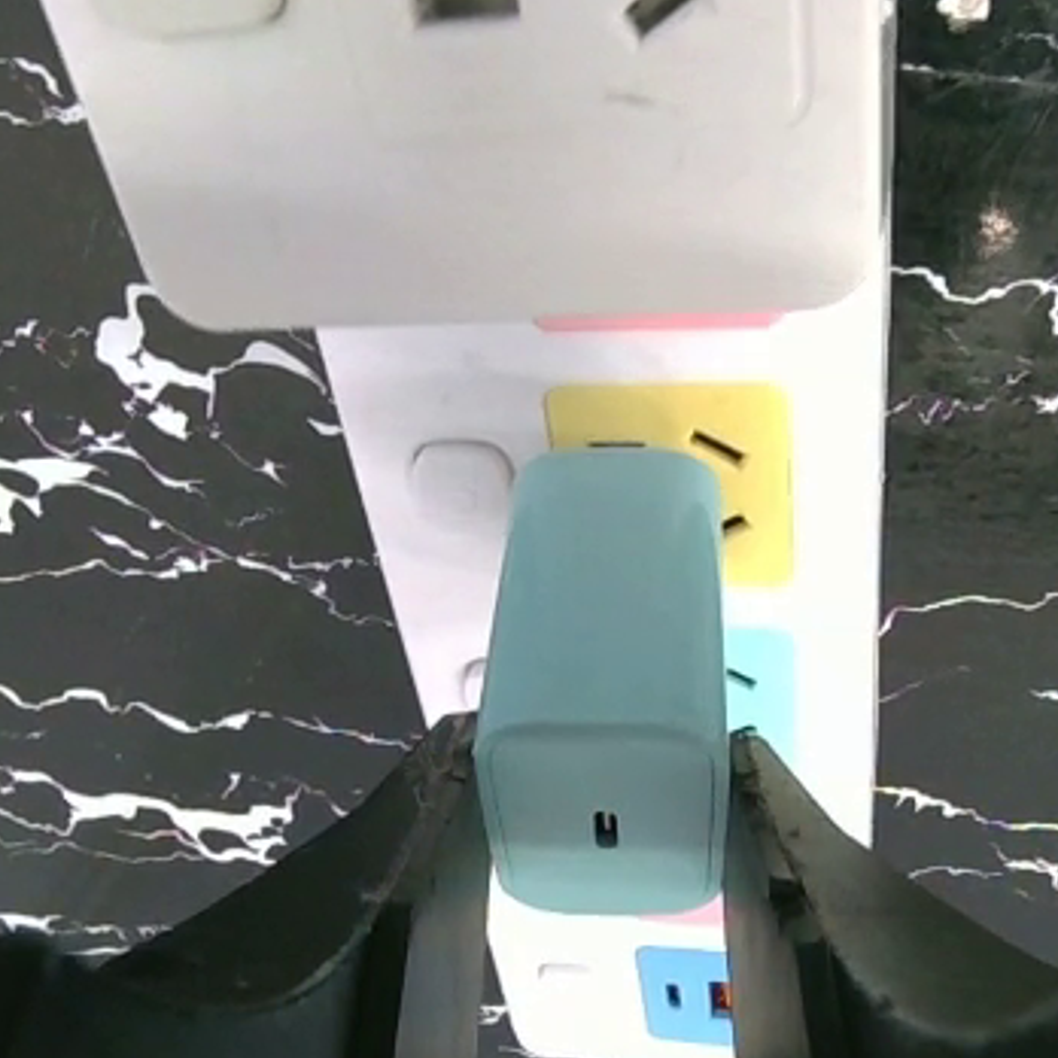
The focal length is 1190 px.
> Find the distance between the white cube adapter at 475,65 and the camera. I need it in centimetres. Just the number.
8.0
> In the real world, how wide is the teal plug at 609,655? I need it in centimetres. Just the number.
2.5
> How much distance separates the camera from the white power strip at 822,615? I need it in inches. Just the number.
7.0
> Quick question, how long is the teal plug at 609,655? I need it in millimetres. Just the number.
56
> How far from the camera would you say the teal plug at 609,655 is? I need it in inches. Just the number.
5.0
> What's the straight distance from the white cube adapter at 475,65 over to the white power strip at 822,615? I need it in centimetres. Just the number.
11.2
